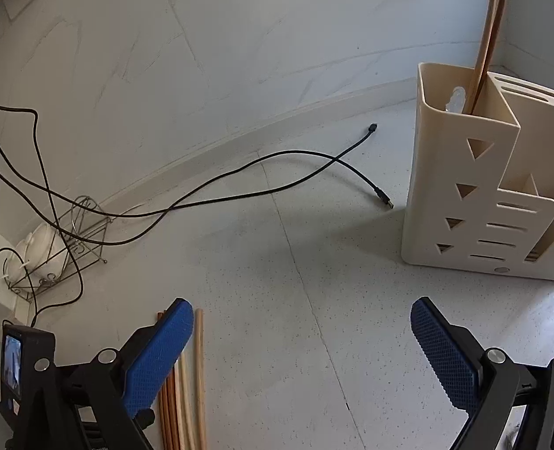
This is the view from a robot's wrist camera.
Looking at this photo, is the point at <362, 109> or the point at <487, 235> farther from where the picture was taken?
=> The point at <362, 109>.
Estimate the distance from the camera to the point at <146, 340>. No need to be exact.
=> 80 mm.
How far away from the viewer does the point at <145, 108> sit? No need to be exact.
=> 323 mm.
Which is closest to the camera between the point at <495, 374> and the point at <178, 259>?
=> The point at <495, 374>.
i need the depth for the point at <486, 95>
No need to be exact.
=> 131 mm.
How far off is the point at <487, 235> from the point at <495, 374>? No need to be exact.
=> 152 mm.
